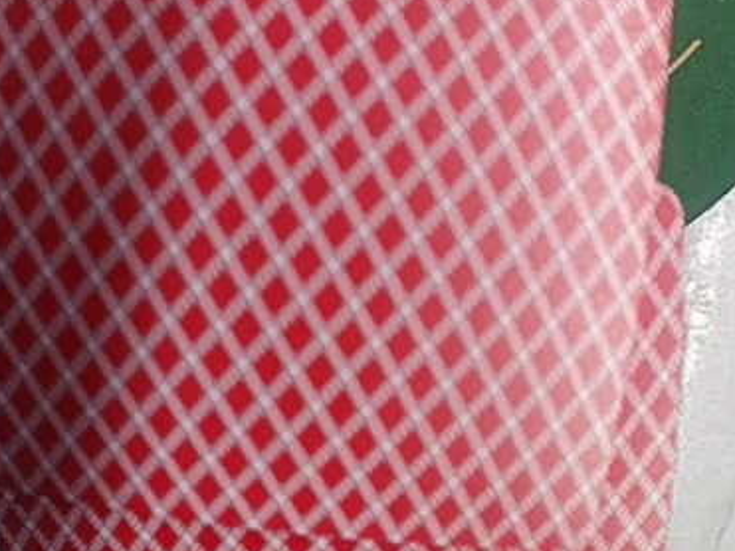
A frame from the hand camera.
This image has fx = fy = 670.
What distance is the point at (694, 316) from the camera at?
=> 7 in
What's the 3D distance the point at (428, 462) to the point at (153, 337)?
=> 1 in
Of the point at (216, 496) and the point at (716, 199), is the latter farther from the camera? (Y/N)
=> Y
